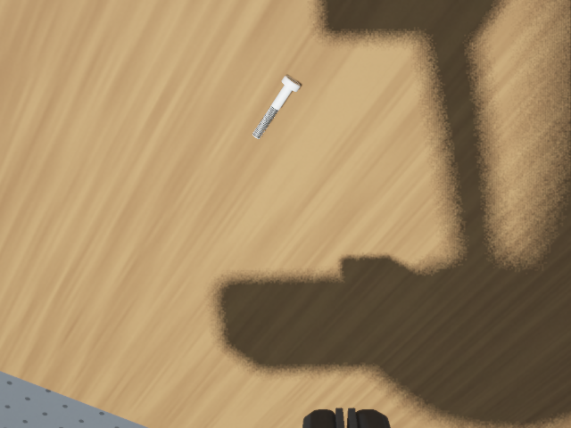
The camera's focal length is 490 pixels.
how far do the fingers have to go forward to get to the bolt 73mm.
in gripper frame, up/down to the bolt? Up: 50mm.
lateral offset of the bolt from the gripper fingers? Left: 17mm.
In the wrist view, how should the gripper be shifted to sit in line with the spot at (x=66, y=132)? Left: 85mm, then up: 40mm.
